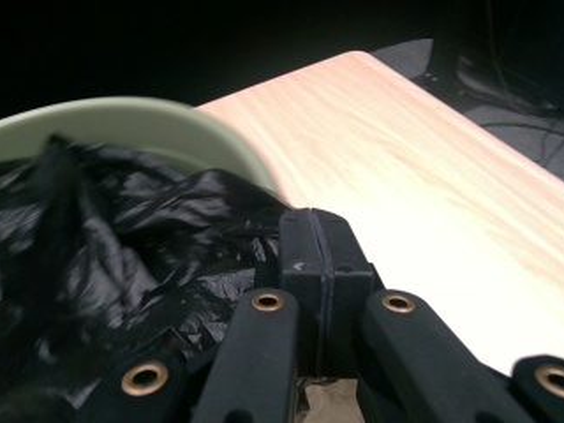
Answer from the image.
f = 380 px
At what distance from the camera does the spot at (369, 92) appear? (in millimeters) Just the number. 539
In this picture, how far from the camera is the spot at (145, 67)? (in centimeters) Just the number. 111.6
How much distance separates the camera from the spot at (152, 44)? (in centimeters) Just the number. 108.4
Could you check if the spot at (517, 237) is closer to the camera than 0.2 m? No.
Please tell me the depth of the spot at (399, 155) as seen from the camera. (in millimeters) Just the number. 452
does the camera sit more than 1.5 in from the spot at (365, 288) Yes.
